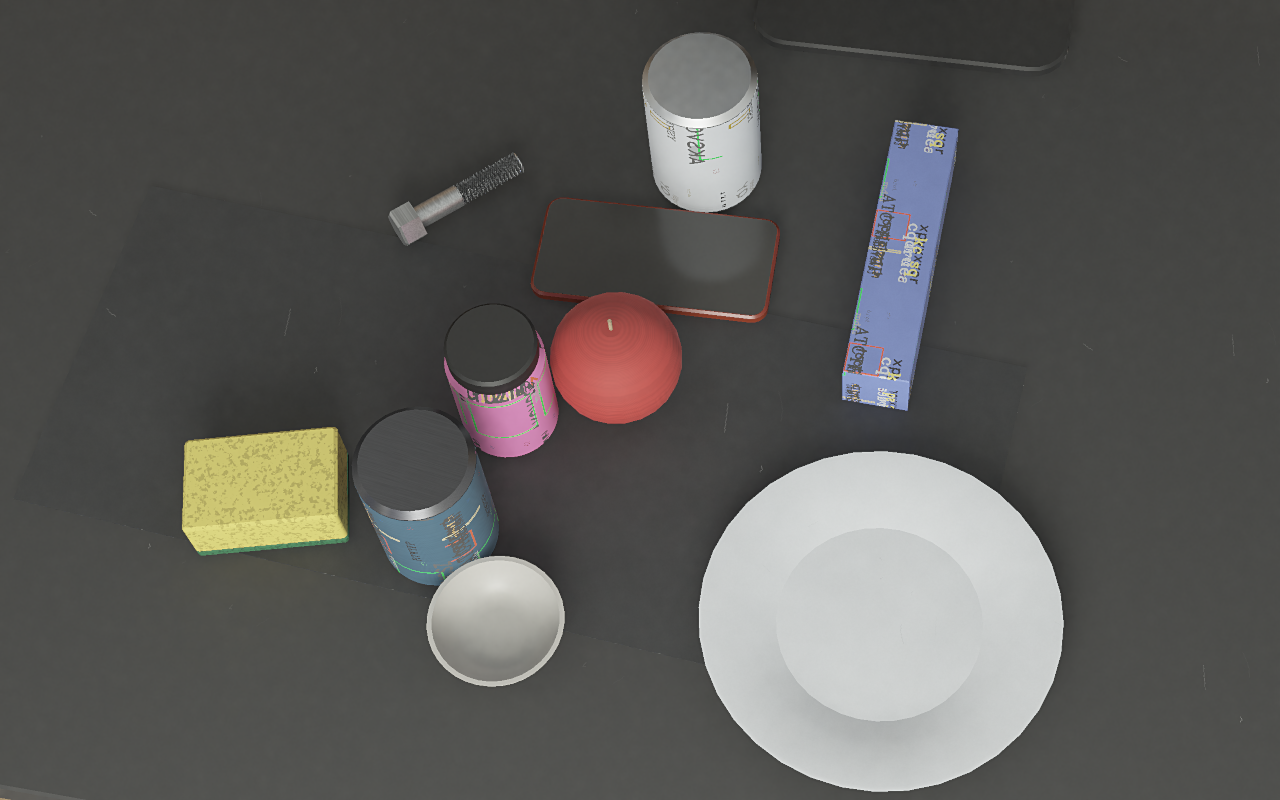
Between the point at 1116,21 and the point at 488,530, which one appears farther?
the point at 1116,21

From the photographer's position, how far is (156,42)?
1567mm

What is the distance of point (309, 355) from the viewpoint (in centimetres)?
144.0

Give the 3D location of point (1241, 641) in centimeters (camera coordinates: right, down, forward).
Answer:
(36.1, 14.5, 130.5)

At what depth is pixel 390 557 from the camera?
4.412ft

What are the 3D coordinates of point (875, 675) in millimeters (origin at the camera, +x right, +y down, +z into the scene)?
(142, 166, 1307)

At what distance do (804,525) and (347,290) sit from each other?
0.353 m

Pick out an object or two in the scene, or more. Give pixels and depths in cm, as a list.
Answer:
- phone [657,258]: 144.4 cm
- bowl [495,621]: 134.1 cm

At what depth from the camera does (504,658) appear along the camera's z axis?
1.330 meters

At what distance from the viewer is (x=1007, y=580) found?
4.334 feet

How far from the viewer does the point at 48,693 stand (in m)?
1.347

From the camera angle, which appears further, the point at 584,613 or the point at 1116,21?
the point at 1116,21

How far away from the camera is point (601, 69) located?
1527mm

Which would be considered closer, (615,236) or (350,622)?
(350,622)

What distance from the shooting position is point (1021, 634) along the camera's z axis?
1.304 meters

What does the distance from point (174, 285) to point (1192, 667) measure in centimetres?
70.9

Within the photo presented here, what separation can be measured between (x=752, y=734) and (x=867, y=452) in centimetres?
19.7

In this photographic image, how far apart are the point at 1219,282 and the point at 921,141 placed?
21.4 cm
